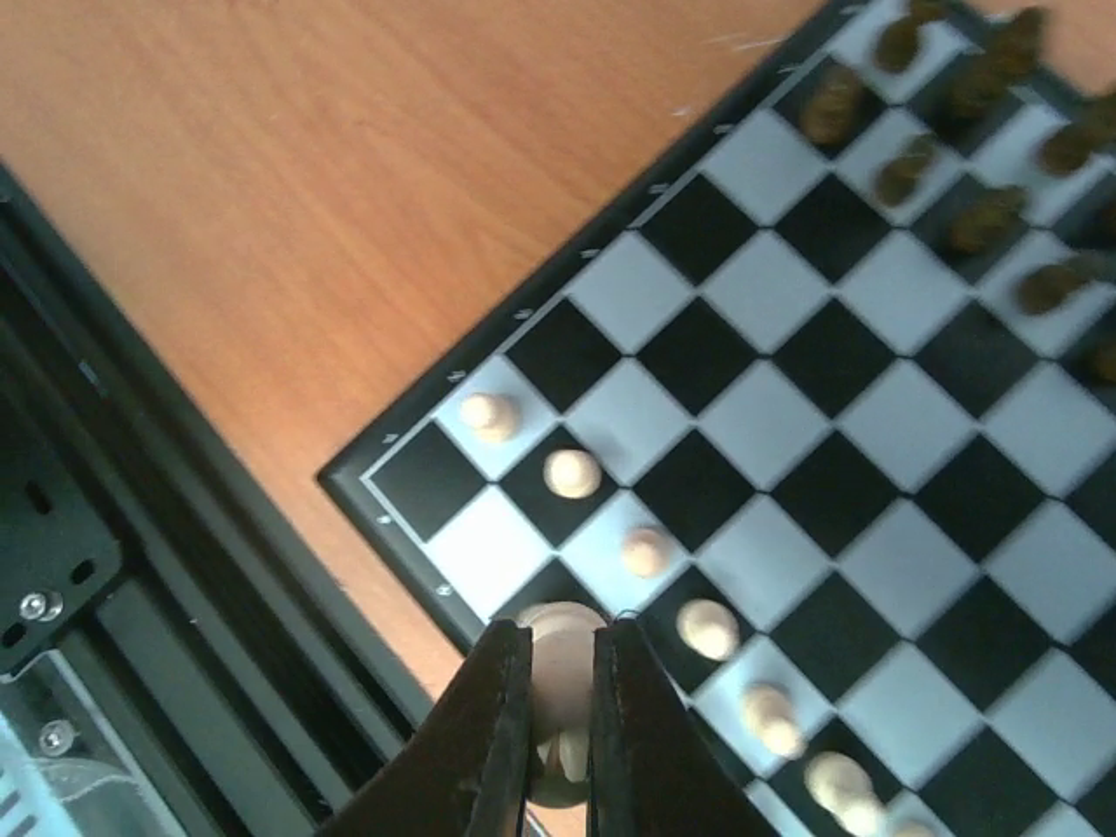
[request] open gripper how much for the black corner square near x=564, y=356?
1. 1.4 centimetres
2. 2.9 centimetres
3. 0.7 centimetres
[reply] 2. 2.9 centimetres
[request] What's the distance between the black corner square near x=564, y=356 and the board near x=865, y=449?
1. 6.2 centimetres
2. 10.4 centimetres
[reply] 2. 10.4 centimetres
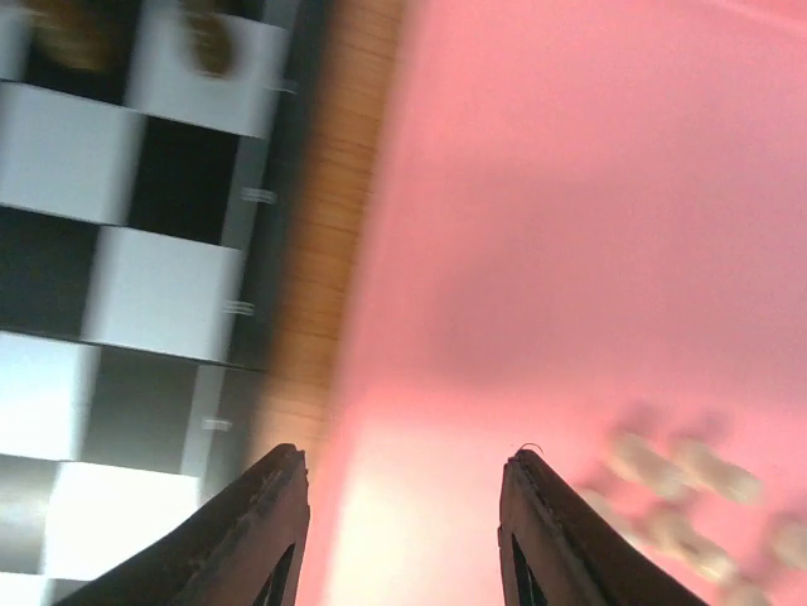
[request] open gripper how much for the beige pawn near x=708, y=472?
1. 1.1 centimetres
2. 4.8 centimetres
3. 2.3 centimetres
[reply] 1. 1.1 centimetres
